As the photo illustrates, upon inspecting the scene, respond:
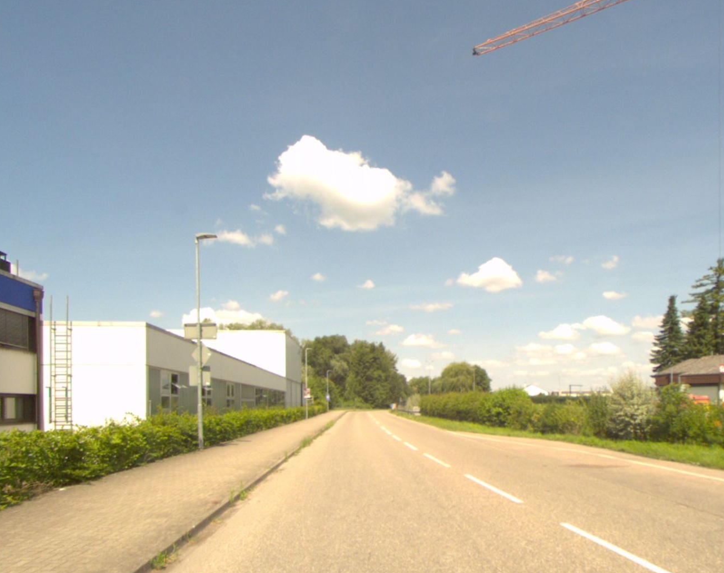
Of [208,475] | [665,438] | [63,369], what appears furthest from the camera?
[63,369]

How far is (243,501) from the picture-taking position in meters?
8.47

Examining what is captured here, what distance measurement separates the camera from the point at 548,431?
74.8 ft

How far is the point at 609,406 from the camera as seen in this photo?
18.2 m

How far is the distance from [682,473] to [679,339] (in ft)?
186

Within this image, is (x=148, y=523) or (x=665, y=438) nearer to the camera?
(x=148, y=523)

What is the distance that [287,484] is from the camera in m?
10.3

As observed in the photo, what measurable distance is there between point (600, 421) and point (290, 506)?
1693 cm

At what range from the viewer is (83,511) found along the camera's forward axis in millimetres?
7399

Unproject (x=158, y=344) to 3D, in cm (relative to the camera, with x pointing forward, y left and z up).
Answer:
(2039, 762, -237)

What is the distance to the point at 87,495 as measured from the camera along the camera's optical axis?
8714mm

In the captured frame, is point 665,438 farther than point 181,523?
Yes

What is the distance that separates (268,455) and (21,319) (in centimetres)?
1010

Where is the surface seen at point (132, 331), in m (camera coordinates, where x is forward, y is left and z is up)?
(19.34, 8.07, -1.79)

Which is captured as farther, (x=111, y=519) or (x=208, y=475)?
(x=208, y=475)

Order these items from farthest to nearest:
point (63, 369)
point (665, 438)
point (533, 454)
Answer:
1. point (63, 369)
2. point (665, 438)
3. point (533, 454)

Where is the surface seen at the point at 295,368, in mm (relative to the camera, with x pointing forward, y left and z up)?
(61631, 7707, -10075)

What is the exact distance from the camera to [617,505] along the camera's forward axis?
7202 millimetres

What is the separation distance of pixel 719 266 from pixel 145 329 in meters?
67.7

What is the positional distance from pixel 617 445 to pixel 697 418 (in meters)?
2.87

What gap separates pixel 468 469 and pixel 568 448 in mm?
8034

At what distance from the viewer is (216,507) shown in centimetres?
771

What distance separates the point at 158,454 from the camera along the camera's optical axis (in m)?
12.9
